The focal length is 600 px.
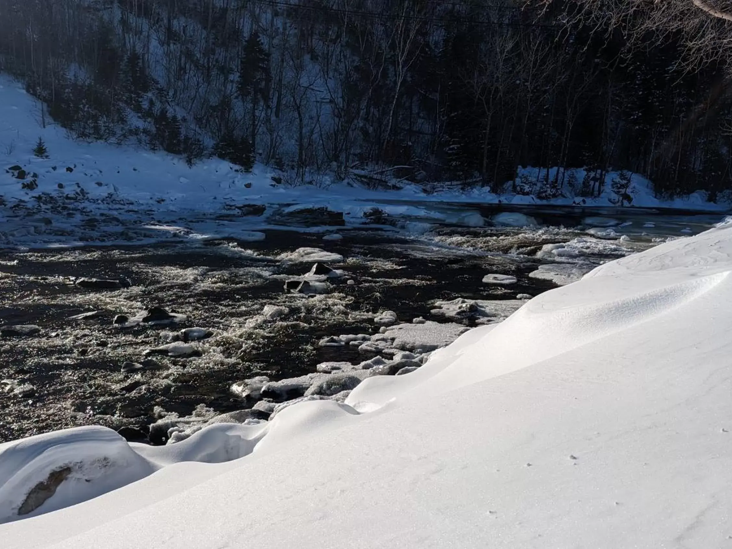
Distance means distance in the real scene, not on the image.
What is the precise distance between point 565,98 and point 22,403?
35.2m

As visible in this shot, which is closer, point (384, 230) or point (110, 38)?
point (384, 230)

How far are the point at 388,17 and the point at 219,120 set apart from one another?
12.9m

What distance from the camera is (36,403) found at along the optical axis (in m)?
5.45

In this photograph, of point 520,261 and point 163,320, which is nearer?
point 163,320

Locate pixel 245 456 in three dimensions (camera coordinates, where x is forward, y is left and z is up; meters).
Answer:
(3.50, 0.69, -1.05)

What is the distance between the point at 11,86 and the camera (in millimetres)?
28447

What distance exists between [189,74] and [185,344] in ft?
105

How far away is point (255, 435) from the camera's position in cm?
403

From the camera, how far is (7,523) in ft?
9.26

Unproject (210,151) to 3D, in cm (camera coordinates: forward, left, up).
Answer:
(2971, 756, 598)

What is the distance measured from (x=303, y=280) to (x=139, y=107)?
24652 mm

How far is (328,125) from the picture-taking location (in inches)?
1424

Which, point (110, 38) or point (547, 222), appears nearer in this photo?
point (547, 222)

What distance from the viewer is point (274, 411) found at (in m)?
4.97

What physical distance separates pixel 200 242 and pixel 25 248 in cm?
370

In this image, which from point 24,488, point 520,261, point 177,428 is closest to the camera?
point 24,488

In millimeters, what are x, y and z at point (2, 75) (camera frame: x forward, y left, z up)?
(29045, 17002, 9319)

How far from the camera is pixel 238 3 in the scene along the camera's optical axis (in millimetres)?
39459

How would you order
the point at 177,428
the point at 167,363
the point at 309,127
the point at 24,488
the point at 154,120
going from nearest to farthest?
the point at 24,488
the point at 177,428
the point at 167,363
the point at 154,120
the point at 309,127

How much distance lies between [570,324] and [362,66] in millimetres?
35220

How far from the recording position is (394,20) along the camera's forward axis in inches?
1448

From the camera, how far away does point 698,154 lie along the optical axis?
38339 mm
